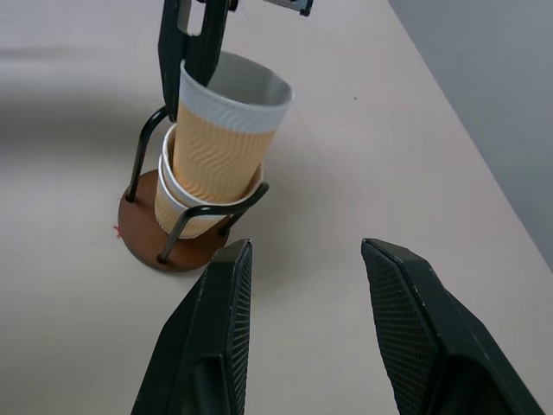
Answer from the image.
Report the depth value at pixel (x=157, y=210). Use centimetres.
29.6

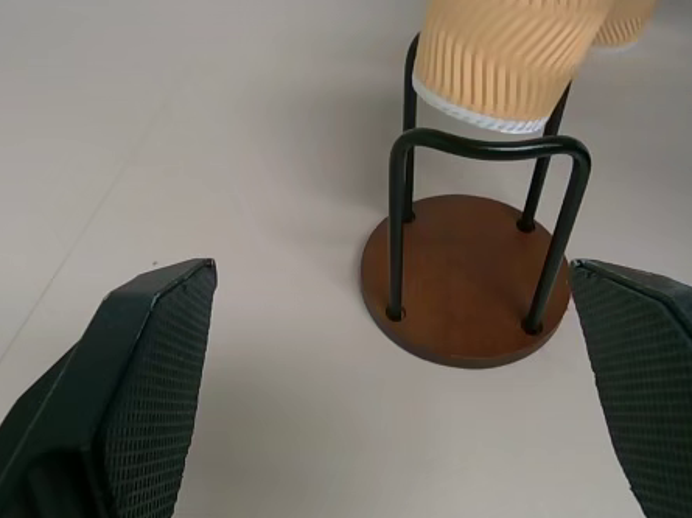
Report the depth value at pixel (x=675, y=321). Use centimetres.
7.5

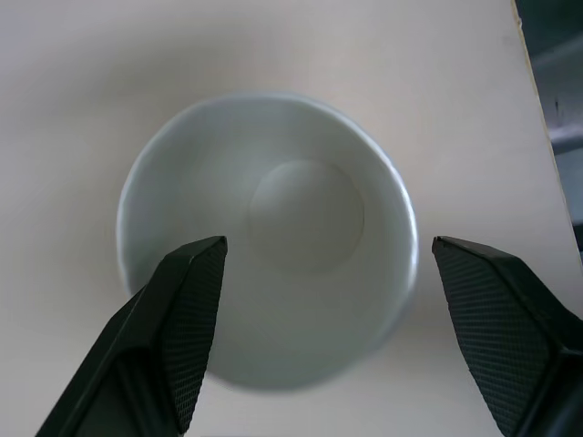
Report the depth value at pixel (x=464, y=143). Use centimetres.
16.3

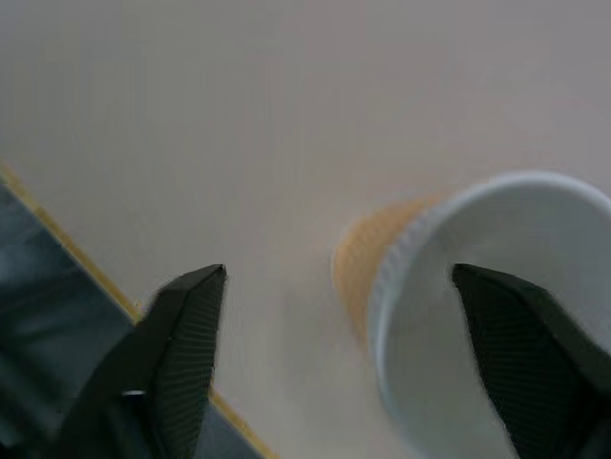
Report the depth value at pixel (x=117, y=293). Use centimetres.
16.3

